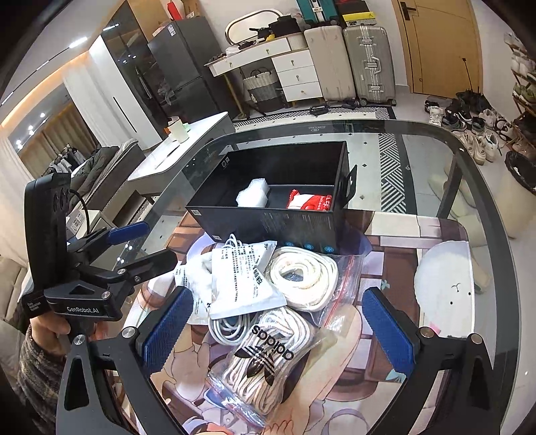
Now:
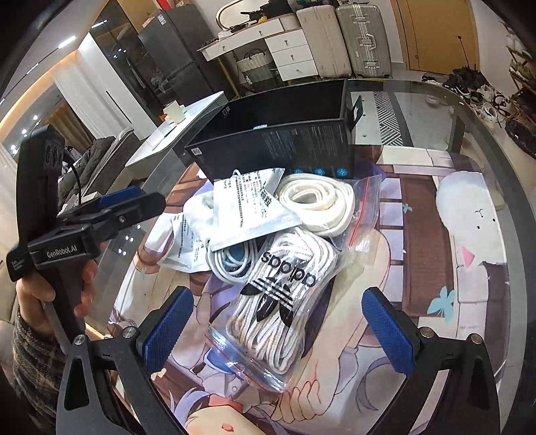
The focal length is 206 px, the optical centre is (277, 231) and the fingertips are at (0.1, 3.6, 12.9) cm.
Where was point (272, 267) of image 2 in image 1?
[260, 339]
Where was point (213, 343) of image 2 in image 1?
[211, 385]
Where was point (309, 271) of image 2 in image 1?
[288, 348]
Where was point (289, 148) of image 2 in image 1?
[281, 226]
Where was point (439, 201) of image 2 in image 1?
[417, 277]
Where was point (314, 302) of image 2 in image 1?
[291, 368]
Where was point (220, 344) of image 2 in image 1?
[218, 387]
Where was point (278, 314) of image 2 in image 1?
[263, 374]
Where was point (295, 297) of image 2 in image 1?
[276, 366]
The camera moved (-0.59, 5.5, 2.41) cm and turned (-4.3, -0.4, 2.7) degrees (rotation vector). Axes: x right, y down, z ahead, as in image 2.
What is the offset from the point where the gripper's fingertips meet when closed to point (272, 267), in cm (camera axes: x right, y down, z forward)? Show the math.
In image 1: (260, 339)
Lens distortion: too large to triangulate
Depth by eye ≈ 13.9 cm
Right of the camera = (x − centre x) × depth ÷ focal length = (272 − 277) × 13.9 ÷ 206 = -0.3 cm
Down from the camera = (y − centre y) × depth ÷ focal length = (267 − 231) × 13.9 ÷ 206 = 2.4 cm
Offset = (right, down, depth) − fingertips = (-0.3, 2.4, 13.9) − (0.1, 3.6, 12.9) = (-0.4, -1.2, 1.0) cm
Between the fingers? maybe
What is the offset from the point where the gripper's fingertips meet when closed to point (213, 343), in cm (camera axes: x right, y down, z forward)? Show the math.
In image 1: (211, 385)
Lens distortion: too large to triangulate
Depth by eye ≈ 14.2 cm
Right of the camera ≈ -5.2 cm
Down from the camera ≈ 9.0 cm
Offset = (right, down, depth) − fingertips = (-5.2, 9.0, 14.2) − (0.1, 3.6, 12.9) = (-5.3, 5.4, 1.3) cm
Between the fingers? no
